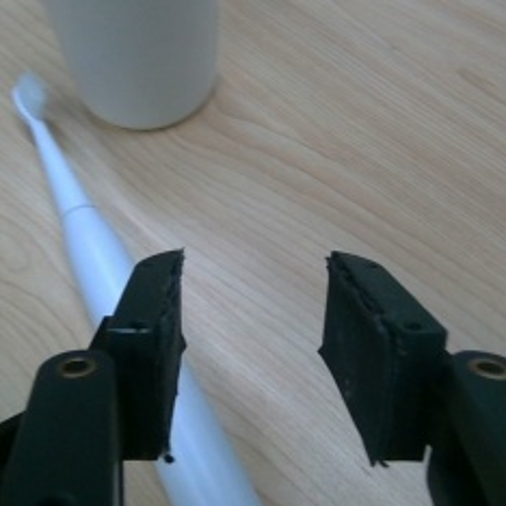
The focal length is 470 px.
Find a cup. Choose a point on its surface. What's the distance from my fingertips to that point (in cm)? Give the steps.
Where the fingertips would meet: pixel (252, 286), depth ~ 11.2 cm
Cup: pixel (137, 44), depth ~ 18.2 cm
Ahead = object depth - fingertip depth = 18.2 - 11.2 = 7.0 cm
Right of the fingertips ~ -3.9 cm
Down from the fingertips ~ -9.0 cm
Distance = sqrt(ahead**2 + right**2 + down**2) = sqrt(7.0**2 + (-3.9)**2 + (-9.0)**2) = 12.1 cm
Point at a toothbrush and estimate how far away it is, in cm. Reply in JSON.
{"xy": [210, 491], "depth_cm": 14.7}
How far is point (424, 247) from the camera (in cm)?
20.0
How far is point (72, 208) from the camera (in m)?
0.198
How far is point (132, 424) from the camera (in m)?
0.075
